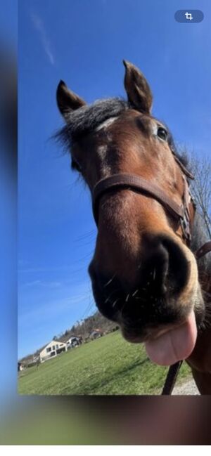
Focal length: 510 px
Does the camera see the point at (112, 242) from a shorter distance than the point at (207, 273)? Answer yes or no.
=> Yes
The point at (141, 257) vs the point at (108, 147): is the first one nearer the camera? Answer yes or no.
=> Yes
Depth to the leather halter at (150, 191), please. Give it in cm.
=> About 101.8 cm
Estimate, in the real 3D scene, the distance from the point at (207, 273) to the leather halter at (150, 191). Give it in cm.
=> About 26.6 cm
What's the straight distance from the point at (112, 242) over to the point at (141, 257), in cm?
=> About 6.2 cm
